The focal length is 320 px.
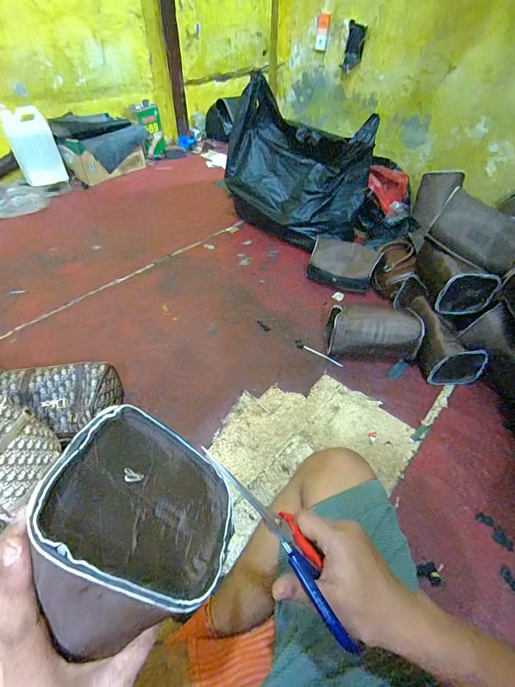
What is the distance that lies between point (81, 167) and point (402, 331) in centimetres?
196.1

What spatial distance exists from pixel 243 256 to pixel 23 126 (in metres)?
1.446

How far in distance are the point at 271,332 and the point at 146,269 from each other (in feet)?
1.961

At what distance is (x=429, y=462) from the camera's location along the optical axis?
2.428 ft

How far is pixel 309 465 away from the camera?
0.576 meters

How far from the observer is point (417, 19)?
115.4 centimetres

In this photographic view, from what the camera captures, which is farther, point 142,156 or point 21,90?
point 142,156

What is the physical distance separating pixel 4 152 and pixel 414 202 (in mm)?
2114

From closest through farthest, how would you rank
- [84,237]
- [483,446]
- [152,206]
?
[483,446] < [84,237] < [152,206]

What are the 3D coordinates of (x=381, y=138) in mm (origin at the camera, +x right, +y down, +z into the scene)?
(571, -943, 1492)

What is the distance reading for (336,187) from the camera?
4.242 ft

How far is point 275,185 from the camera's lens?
1.376m

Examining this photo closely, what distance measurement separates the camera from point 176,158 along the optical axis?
2344 millimetres

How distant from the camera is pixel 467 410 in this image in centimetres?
82.2

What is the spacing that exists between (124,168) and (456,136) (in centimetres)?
180.1

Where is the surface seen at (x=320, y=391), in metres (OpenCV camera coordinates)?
(0.167, 0.126, 0.861)

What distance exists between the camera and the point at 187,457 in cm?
28.4

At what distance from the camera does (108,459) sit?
23.5 cm

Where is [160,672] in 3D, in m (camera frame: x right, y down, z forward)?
(-0.122, 0.413, 0.407)

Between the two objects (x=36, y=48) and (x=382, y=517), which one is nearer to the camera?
(x=382, y=517)

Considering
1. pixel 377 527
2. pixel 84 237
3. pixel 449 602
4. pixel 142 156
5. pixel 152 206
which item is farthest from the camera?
pixel 142 156

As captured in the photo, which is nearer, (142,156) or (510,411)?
(510,411)

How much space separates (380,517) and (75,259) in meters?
1.362
